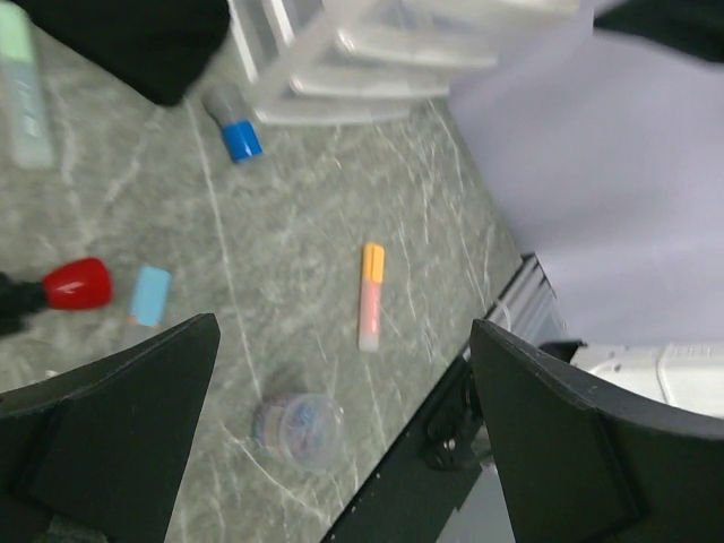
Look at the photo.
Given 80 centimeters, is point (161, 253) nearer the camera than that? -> yep
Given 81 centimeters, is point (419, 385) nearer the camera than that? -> yep
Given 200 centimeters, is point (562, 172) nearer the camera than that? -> yep
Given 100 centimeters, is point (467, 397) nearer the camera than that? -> yep
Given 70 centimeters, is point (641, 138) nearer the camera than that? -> yep
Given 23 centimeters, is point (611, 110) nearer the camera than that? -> nope
